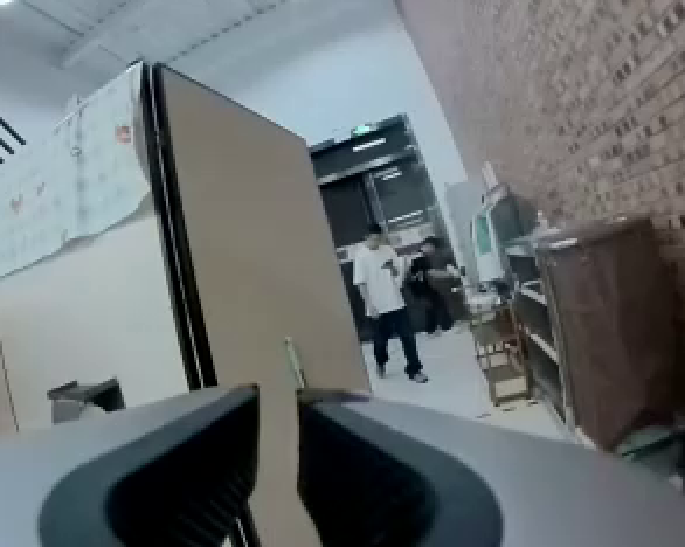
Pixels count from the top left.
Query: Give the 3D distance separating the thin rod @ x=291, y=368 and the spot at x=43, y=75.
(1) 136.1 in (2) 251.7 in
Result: (2) 251.7 in
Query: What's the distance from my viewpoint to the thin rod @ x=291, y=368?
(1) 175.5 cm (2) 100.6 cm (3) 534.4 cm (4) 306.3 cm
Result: (2) 100.6 cm
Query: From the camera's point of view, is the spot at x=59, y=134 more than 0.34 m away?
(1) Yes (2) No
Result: (1) Yes
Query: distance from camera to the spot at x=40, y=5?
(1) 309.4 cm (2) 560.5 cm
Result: (1) 309.4 cm
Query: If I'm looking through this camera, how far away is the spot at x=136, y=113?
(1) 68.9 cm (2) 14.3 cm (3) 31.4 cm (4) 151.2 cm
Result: (1) 68.9 cm
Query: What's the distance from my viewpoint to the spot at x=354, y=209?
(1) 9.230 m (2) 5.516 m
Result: (2) 5.516 m
